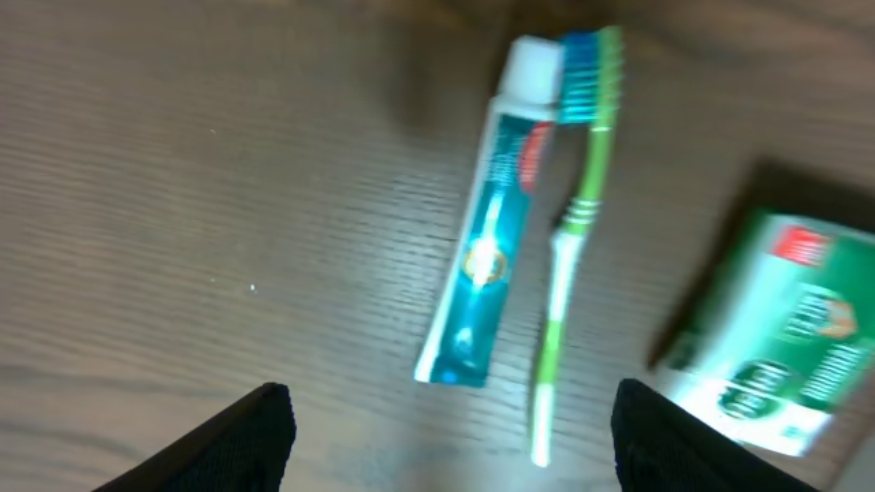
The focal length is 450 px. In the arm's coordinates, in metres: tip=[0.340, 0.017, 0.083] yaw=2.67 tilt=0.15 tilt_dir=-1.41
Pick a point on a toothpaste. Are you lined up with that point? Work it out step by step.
Toothpaste: at (492, 233)
Where the gripper would land: (457, 266)
Gap right in the picture ≈ 0.012 m
Gap up in the picture ≈ 0.015 m
Picture right, in the arm's axes = (cos(yaw), sin(yaw)) = (cos(2.67), sin(2.67)) = (-0.891, 0.454)
Picture up, in the arm's axes = (-sin(yaw), cos(yaw)) = (-0.454, -0.891)
Move = gap right · picture right + gap up · picture up = 0.012 · (-0.891, 0.454) + 0.015 · (-0.454, -0.891) = (-0.018, -0.008) m
Target = tip + move = (0.340, 0.017) + (-0.018, -0.008) = (0.322, 0.009) m
Length of the move = √((-0.018)² + (-0.008)²) = 0.01970 m
Lined up (within 0.02 m)? 0.01970 < 0.02, so yes
